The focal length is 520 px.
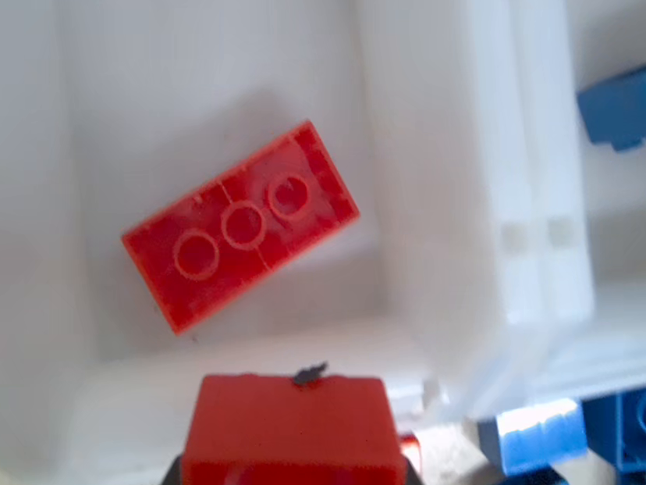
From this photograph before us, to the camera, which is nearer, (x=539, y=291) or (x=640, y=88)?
(x=539, y=291)

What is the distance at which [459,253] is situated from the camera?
0.423 ft

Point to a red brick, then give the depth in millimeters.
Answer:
(287, 432), 78 millimeters

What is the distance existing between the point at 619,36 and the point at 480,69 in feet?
0.390

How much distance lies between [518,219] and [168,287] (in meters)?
0.098

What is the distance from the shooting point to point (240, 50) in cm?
17.0

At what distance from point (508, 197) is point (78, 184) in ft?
0.425

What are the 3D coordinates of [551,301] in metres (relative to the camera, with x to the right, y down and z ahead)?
(0.047, 0.011, 0.113)

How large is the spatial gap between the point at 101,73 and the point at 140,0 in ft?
0.085

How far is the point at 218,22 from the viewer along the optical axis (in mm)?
168

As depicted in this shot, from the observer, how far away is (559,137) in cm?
10.9

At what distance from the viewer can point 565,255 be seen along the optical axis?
0.112 m

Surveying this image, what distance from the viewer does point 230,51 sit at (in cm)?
17.0

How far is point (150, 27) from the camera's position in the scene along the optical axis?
0.165m

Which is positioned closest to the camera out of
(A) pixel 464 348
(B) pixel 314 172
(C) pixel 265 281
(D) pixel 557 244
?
(D) pixel 557 244

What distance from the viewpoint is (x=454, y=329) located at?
0.140 meters

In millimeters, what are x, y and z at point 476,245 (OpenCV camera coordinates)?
(34, 0, 119)

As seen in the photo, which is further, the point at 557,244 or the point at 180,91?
the point at 180,91
